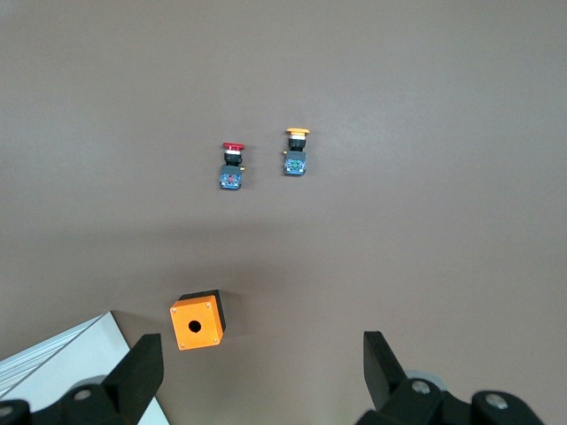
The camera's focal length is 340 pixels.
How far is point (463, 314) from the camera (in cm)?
63.4
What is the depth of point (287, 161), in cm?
57.7
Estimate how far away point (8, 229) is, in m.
0.626
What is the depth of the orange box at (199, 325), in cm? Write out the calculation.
True size ≈ 9.4 cm
Edges: (193, 293), (203, 346)
Apparent size = √((203 − 193)² + (346 − 293)²) = 54 px
Depth = focal length × true size / apparent size = 340 × 9.4 / 54 = 59.2 cm
